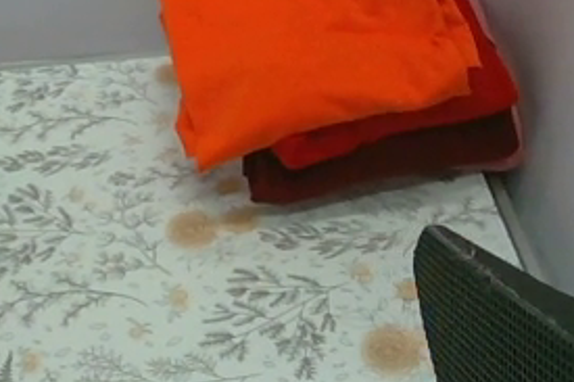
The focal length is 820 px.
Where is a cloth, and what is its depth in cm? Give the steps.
Pixel: (295, 42)
Edge pixels: (175, 70), (469, 27)
Apparent span = sqrt((469 - 175)^2 + (70 - 27)^2) = 297 px
Actual span ≈ 22.4 cm
Distance from the camera = focal length * actual span / apparent span = 820 * 22.4 / 297 = 61.8 cm
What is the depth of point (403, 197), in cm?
66.5
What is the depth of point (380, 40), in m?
0.62
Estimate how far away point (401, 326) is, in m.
0.58
